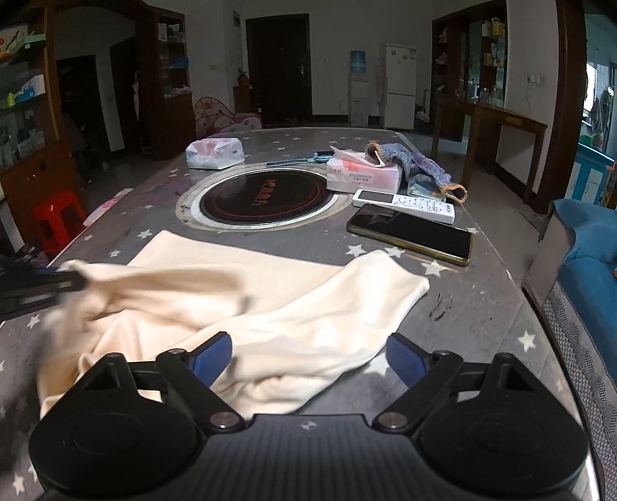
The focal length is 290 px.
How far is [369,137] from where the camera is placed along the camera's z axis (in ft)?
2.696

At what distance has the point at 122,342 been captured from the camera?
0.177 meters

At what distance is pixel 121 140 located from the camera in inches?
142.43

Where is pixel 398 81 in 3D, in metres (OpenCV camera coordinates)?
(1.365, -2.790, 3.514)

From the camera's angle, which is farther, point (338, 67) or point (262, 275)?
point (338, 67)

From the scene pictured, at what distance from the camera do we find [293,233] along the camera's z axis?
1.225 ft

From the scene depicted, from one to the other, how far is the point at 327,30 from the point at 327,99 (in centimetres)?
125.2

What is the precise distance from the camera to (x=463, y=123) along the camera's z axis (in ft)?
10.918

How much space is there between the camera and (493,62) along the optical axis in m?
2.116

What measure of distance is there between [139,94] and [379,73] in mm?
3593

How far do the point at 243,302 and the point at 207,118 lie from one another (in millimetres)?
4127

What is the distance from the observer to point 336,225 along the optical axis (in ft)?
1.263

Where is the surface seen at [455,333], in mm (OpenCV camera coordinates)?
(134, 61, 231)

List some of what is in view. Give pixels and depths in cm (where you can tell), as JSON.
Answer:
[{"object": "phone", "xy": [413, 233], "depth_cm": 34.4}, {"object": "garment", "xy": [270, 308], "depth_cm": 25.8}, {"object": "red stool", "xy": [58, 220]}, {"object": "blue sofa", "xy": [590, 247]}, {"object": "round inset hotplate", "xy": [262, 199], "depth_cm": 47.1}]

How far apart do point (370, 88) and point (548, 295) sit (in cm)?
427.2

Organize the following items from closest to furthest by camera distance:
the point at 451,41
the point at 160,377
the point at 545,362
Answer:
the point at 160,377, the point at 545,362, the point at 451,41

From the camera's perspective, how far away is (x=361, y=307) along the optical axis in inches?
9.61

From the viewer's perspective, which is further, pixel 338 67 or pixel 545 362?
pixel 338 67
